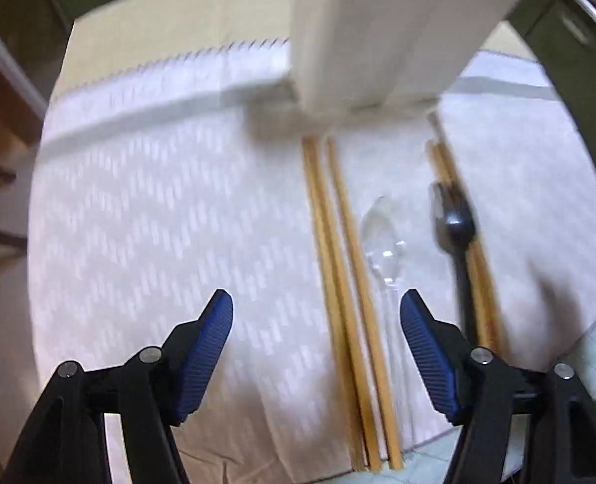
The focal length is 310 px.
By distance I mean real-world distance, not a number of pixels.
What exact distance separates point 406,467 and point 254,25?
0.393 meters

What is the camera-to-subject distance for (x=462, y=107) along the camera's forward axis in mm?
232

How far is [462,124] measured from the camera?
226 millimetres

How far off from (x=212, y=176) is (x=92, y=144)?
114mm

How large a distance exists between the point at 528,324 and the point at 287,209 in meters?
0.216

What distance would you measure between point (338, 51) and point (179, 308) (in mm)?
181

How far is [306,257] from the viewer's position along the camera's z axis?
0.627ft

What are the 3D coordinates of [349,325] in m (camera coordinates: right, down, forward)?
(0.031, 0.052, 0.182)

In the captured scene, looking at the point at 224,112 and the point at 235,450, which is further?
the point at 224,112

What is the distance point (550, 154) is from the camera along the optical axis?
0.233 m

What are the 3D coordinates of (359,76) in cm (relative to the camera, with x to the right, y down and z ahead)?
(4.0, -10.9, 17.7)

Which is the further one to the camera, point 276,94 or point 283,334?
point 276,94

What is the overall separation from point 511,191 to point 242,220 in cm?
22.5

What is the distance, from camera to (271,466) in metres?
0.159

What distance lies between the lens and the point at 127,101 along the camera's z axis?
0.207 meters

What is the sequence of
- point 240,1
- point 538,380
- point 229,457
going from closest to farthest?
point 538,380
point 229,457
point 240,1

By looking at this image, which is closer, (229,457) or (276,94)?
(229,457)

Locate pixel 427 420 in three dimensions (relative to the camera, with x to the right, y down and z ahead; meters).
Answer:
(0.087, 0.126, 0.172)

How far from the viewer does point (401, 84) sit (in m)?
0.196

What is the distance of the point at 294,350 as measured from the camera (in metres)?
0.178

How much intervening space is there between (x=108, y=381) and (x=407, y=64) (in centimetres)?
23.1

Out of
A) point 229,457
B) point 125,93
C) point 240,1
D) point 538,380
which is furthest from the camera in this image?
point 240,1

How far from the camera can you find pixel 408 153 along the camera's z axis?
0.702 feet
